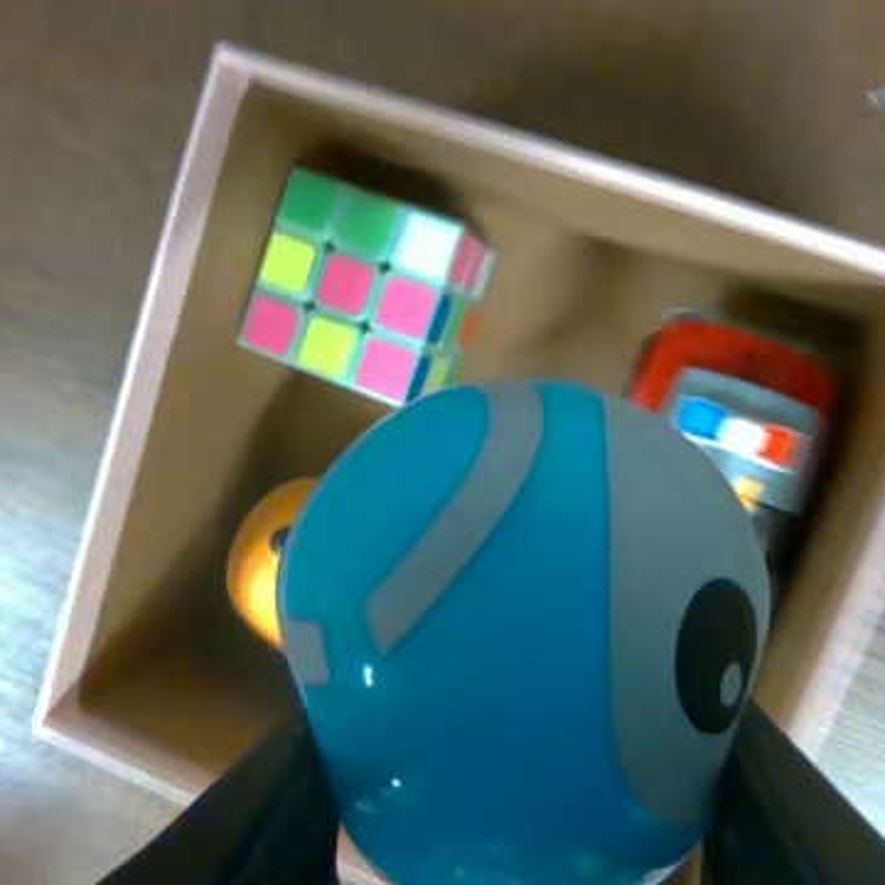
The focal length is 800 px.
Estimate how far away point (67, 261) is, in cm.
31.8
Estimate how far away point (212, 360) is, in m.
0.234
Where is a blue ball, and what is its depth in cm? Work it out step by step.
Location: (529, 586)
Edge pixels: (286, 635), (763, 629)
Apparent size = √((763 - 286)² + (635 - 629)²) = 477 px
Real size ≈ 4.9 cm
Depth = focal length × real size / apparent size = 800 × 4.9 / 477 = 8.2 cm
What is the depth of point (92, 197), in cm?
31.4
